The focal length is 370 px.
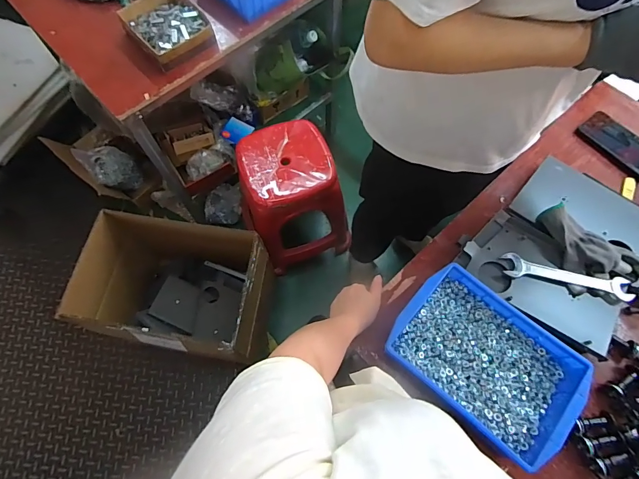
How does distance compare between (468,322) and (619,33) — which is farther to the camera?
(468,322)

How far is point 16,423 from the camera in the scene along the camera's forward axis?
4.057 feet

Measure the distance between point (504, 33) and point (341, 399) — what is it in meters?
0.458

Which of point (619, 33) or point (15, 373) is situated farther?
point (15, 373)

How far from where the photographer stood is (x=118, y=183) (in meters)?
1.439

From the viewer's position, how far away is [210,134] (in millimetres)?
1255

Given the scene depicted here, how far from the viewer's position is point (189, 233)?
4.266ft

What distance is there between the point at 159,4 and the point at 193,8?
0.338ft

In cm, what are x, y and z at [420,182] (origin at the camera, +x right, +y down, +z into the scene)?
(34.2, -19.3, 126.3)

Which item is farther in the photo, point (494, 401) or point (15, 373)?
point (15, 373)

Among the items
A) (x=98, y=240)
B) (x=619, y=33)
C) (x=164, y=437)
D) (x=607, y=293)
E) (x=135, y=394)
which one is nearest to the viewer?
(x=164, y=437)

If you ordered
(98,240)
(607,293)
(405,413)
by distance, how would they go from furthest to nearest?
(98,240) > (607,293) > (405,413)

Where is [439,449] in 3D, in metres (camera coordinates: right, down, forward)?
(0.082, 0.143, 0.254)

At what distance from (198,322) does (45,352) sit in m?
0.610

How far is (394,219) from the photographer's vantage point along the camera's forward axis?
135.7 centimetres

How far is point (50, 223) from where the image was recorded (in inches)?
58.81

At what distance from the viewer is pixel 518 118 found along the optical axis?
582 mm

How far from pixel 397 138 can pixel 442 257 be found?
0.760ft

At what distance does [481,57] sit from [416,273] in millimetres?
349

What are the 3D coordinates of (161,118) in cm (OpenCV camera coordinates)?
(-56.6, -43.4, 133.7)

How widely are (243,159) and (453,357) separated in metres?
0.846

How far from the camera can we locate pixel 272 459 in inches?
7.42

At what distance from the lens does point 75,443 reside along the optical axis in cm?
33.1
